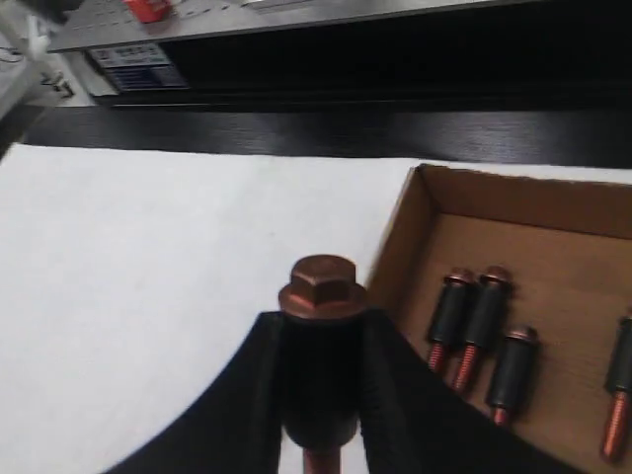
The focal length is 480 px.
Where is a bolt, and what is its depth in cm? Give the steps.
Location: (490, 310)
Opposite edges: (466, 391), (500, 266)
Apparent size = √((500 − 466)² + (391 − 266)²) = 130 px
Physical size ≈ 7.2 cm
Depth = focal length × physical size / apparent size = 480 × 7.2 / 130 = 26.6 cm
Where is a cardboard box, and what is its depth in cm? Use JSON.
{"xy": [560, 234], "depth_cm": 28.3}
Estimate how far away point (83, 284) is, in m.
0.395
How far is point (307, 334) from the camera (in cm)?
9.9
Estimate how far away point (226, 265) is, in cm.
35.8
